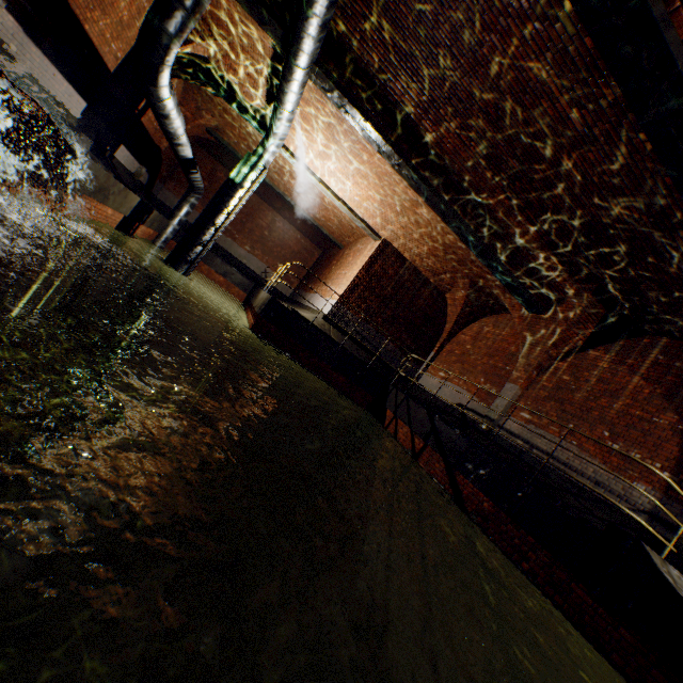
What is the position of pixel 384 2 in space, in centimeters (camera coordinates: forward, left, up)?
(543, -69, 538)

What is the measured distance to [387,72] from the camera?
6449mm

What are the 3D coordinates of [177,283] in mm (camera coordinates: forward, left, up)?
(11266, 5404, 1919)

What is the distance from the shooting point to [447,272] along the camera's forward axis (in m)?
13.0

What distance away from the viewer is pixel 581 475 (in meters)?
7.81

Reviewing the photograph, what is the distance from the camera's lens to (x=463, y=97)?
19.7ft

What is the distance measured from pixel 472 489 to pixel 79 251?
37.7 feet

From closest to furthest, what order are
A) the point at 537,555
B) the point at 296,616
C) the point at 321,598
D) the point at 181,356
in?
the point at 537,555
the point at 296,616
the point at 321,598
the point at 181,356

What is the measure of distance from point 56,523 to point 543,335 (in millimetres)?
12121

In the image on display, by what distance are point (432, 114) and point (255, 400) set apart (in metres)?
8.70

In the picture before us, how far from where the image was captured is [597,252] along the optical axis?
282 inches

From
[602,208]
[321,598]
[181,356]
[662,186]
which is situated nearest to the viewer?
[662,186]

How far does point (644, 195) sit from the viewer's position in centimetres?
522

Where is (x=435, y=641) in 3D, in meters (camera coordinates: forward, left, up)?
(5.98, -1.65, -5.26)

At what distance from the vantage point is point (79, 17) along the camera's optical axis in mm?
7504

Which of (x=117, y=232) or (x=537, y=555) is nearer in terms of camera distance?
(x=537, y=555)

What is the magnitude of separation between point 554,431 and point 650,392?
7.24 ft

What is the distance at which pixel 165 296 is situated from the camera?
11234mm

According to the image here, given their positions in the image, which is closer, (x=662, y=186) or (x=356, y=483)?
(x=662, y=186)

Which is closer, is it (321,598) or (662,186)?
(662,186)

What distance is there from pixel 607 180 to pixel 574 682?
23.6 feet

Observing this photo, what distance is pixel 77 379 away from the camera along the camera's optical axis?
30.9ft

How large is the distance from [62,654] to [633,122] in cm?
1000
